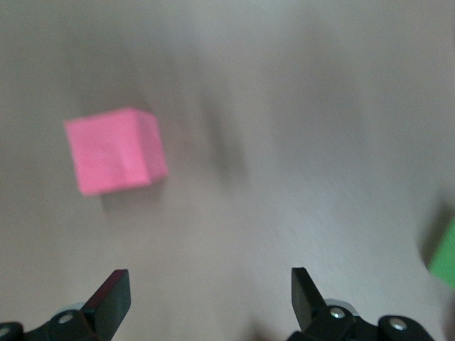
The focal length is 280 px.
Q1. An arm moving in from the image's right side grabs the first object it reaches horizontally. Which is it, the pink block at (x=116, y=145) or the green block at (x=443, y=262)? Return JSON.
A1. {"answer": "the green block"}

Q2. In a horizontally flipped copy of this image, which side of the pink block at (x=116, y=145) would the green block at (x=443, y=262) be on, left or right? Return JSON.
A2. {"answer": "left"}

